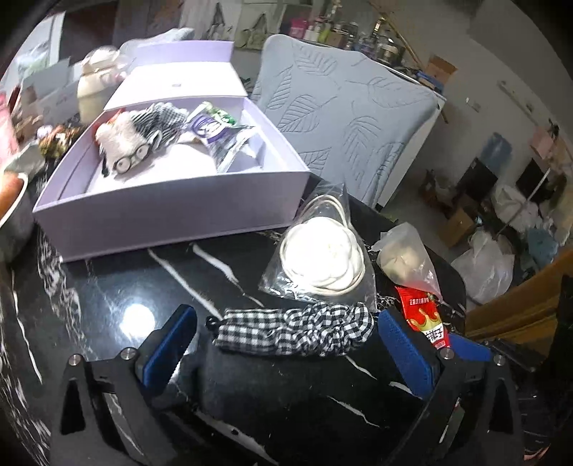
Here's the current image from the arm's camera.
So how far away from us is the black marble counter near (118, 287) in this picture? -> 12.3 centimetres
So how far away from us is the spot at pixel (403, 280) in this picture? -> 15.3 centimetres
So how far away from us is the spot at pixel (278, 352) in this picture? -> 11.1 centimetres
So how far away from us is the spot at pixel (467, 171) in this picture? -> 170.0 centimetres
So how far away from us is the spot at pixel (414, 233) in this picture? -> 17.8 centimetres
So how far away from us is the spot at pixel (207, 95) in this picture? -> 25.3 centimetres
